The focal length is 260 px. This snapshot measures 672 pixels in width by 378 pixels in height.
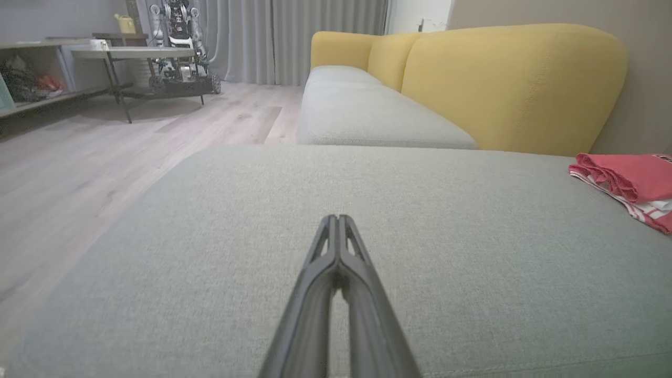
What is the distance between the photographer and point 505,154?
57.5 cm

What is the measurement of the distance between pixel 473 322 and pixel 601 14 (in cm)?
110.4

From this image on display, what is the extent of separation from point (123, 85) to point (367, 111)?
2786mm

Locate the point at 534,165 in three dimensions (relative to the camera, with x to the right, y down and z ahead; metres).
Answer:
(0.418, -0.032, 0.522)

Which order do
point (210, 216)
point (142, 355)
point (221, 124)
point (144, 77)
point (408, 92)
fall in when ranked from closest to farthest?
point (142, 355) → point (210, 216) → point (408, 92) → point (221, 124) → point (144, 77)

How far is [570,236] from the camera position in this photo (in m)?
0.324

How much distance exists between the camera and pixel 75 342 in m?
0.202

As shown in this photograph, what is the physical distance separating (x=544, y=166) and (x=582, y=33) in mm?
428

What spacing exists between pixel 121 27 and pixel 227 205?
3060 mm

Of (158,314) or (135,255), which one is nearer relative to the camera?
(158,314)

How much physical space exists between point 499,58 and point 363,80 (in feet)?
3.262

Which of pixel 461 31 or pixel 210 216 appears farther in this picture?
pixel 461 31

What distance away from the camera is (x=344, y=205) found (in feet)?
1.160

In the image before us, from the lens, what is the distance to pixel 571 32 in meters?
0.631

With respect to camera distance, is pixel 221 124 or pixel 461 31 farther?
pixel 221 124

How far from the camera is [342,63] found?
260.6 cm

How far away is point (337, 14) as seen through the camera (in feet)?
10.553

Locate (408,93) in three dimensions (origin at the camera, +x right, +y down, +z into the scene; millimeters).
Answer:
(433, -507, 1476)

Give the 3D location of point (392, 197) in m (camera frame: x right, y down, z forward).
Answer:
(0.086, 0.024, 0.371)

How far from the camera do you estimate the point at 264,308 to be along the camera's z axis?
0.231m

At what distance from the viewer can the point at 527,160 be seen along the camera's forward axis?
1.807 feet

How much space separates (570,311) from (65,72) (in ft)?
8.897

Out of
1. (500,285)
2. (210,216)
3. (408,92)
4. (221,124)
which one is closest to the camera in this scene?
(500,285)
